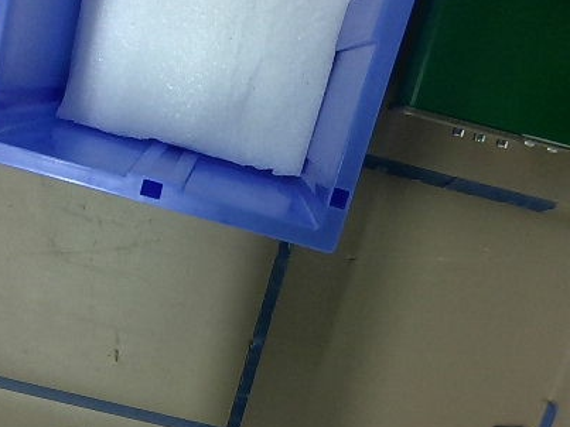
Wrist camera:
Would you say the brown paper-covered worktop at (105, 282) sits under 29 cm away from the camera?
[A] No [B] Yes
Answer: [A]
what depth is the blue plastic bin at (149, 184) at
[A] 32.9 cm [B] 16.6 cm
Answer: [A]
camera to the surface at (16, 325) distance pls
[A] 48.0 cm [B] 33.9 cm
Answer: [A]
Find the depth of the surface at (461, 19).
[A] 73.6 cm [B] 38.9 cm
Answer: [B]
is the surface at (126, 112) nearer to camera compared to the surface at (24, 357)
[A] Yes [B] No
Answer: [A]
